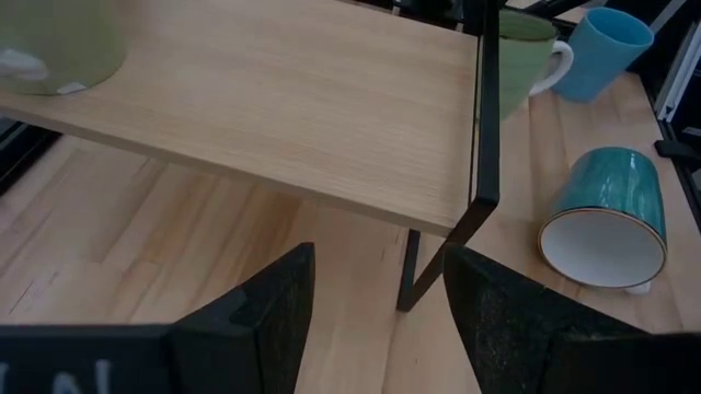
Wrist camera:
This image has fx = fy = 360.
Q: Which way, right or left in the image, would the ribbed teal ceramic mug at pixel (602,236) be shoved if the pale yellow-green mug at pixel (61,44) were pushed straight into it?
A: Right.
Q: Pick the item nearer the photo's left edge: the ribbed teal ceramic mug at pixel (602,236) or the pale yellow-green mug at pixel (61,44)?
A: The pale yellow-green mug.
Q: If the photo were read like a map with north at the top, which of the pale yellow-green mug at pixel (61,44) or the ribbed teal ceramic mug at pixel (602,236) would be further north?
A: The pale yellow-green mug.
